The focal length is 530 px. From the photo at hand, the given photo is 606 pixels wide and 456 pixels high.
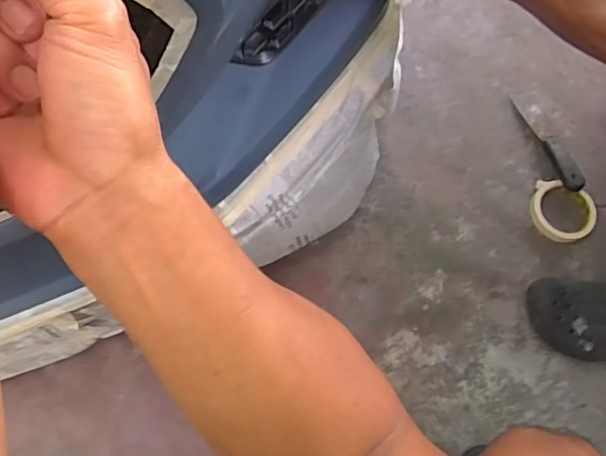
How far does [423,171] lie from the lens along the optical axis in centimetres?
84.7

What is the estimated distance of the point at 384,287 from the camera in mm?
779

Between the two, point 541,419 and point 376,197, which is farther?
point 376,197

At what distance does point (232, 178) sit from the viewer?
23.20 inches

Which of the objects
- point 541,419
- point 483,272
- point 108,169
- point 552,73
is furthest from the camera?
point 552,73

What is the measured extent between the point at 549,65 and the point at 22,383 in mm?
957

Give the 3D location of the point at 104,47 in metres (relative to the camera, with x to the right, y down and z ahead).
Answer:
(-0.074, -0.068, 0.198)

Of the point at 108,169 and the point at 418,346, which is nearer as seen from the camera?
the point at 108,169

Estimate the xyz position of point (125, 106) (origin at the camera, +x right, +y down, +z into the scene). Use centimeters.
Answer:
(-6.9, -4.7, 20.6)

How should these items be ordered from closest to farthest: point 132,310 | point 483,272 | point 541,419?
point 132,310 < point 541,419 < point 483,272

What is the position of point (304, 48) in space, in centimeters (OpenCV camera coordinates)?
(0.2, -21.5, 62.3)

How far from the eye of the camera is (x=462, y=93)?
0.894 meters

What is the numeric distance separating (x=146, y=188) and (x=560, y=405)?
708mm

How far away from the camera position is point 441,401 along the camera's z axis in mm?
732

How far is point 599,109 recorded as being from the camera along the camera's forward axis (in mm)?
881

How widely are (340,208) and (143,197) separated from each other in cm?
48.7

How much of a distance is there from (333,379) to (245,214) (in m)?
0.353

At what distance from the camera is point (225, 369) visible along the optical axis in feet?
0.855

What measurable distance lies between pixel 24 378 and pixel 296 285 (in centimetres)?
38.2

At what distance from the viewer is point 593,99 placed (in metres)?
0.880

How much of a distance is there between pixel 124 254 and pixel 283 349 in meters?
0.094

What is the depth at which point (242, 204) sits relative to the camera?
614 mm

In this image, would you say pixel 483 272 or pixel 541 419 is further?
pixel 483 272
